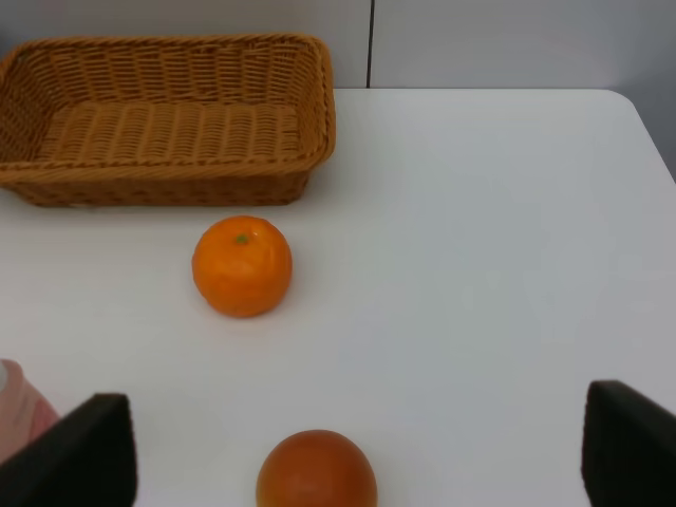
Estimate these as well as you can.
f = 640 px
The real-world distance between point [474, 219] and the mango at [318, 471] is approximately 27.6 centimetres.
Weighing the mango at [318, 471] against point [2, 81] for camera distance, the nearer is the mango at [318, 471].
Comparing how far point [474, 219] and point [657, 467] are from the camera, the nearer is point [657, 467].
